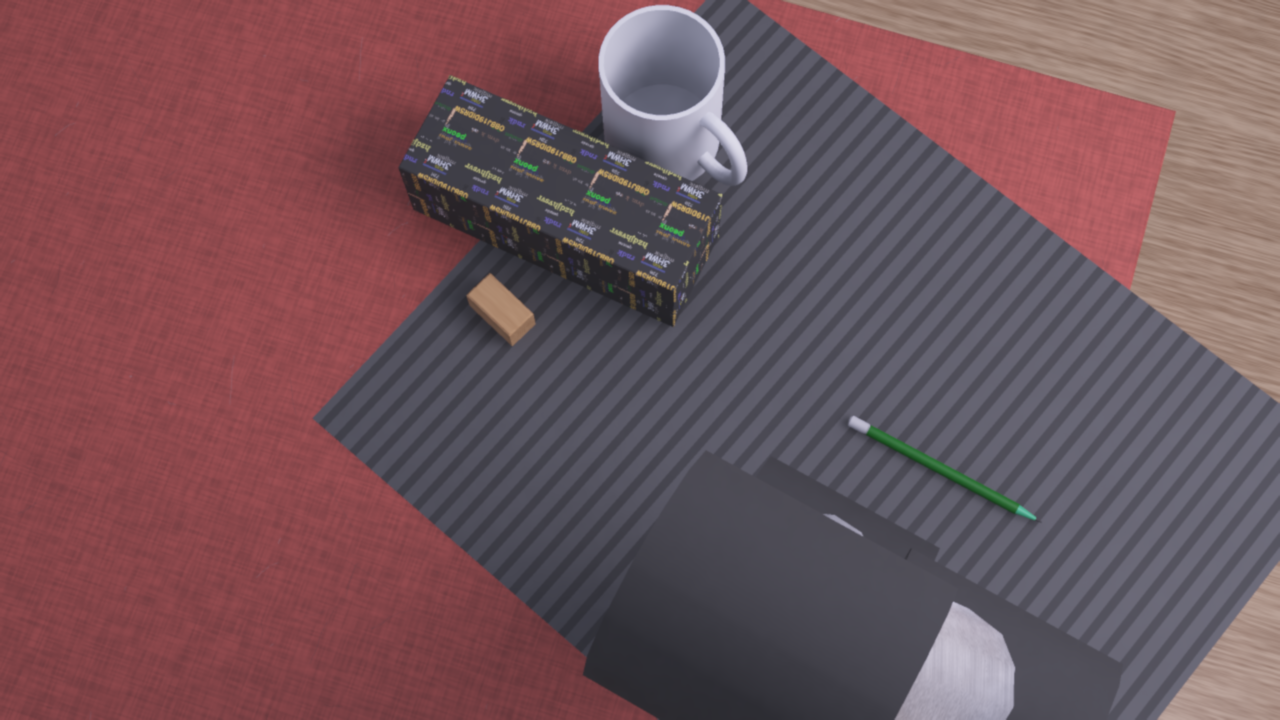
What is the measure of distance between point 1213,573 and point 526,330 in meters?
0.464

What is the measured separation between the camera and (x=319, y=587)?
3.757 ft

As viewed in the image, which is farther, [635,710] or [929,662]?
[635,710]

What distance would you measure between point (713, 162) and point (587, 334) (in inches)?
5.52

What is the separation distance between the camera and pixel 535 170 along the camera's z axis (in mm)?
1144

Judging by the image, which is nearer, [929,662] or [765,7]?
[929,662]

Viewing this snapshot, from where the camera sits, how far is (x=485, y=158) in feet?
3.763

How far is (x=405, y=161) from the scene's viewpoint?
45.16 inches

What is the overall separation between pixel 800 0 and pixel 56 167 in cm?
127.0

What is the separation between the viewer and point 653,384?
3.871 feet

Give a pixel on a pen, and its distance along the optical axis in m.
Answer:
(939, 468), 1.154 m

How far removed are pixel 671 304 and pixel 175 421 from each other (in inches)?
13.07

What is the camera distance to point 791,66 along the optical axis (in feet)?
4.082

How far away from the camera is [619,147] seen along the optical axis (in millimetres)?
1182

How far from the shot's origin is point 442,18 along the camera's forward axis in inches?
49.58

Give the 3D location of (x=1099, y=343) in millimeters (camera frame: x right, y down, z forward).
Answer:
(300, -11, 1184)

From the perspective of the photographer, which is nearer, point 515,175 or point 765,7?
point 515,175

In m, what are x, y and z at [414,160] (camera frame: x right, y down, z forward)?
(-0.143, -0.126, 1.147)

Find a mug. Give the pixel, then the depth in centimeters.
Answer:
(668, 81), 123.2 centimeters
